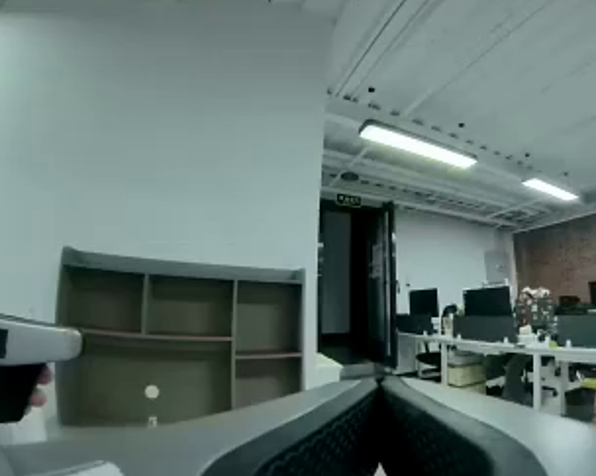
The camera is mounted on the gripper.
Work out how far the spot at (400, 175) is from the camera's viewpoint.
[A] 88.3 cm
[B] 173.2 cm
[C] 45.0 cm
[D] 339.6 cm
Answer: D
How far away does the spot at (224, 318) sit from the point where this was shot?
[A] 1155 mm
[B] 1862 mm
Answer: A
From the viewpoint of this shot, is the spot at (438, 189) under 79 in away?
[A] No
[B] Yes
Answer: A
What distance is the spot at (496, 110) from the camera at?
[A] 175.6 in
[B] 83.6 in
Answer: B
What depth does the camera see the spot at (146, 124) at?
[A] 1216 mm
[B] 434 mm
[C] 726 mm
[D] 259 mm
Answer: A
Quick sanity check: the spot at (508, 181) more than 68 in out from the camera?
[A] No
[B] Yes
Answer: B
